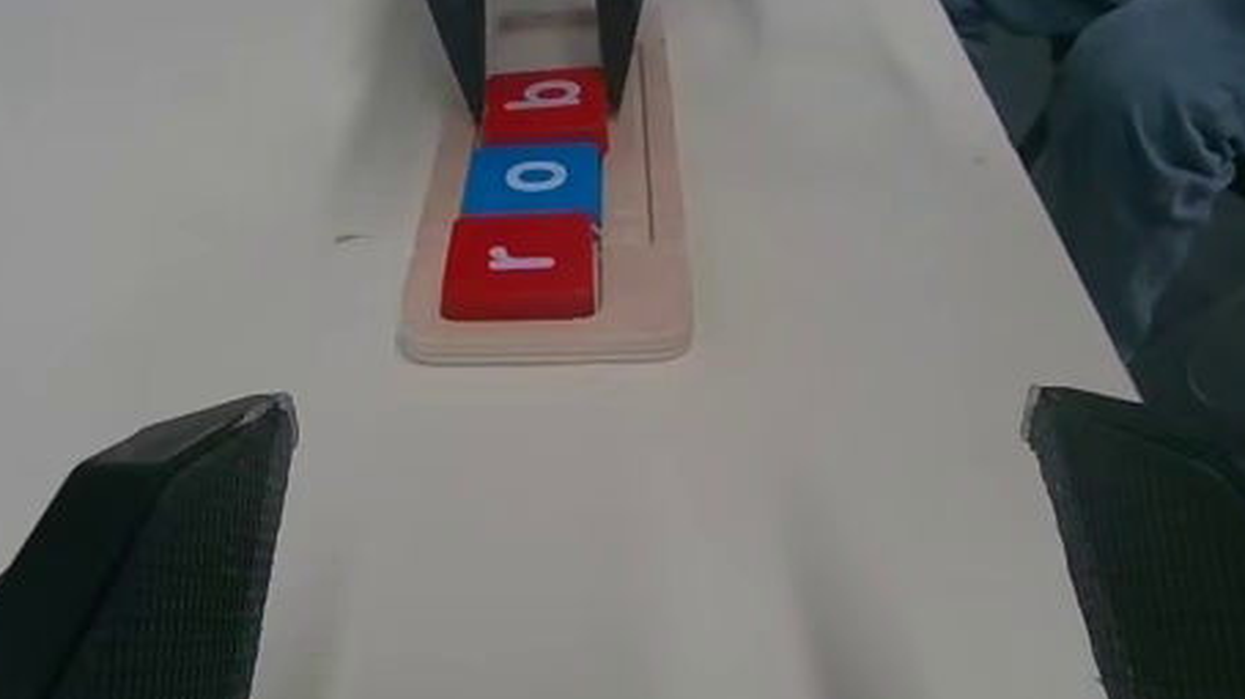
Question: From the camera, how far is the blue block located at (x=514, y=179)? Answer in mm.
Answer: ~259 millimetres

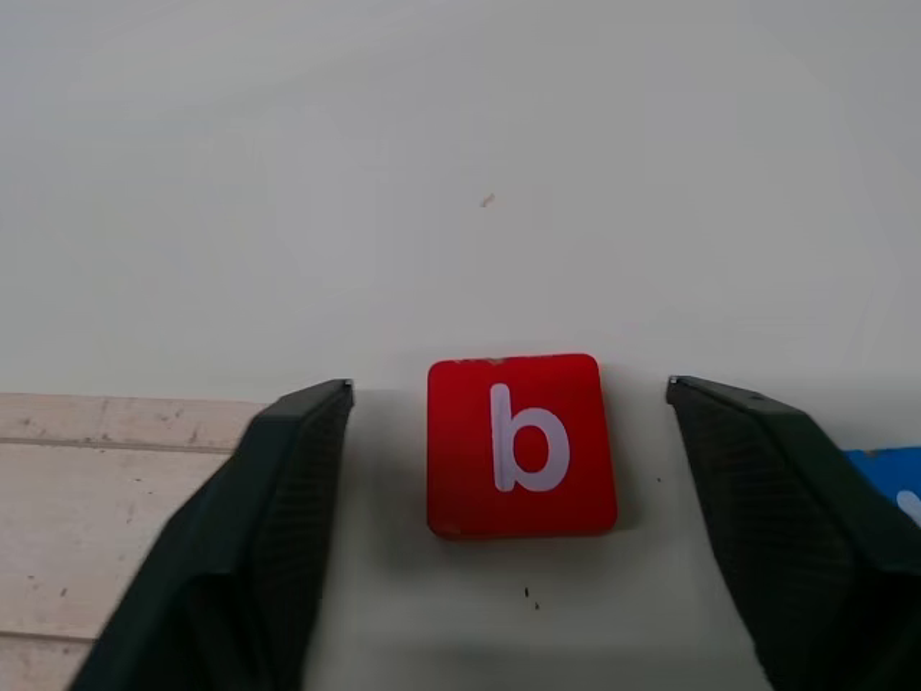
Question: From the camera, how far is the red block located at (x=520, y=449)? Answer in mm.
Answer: ~104 millimetres

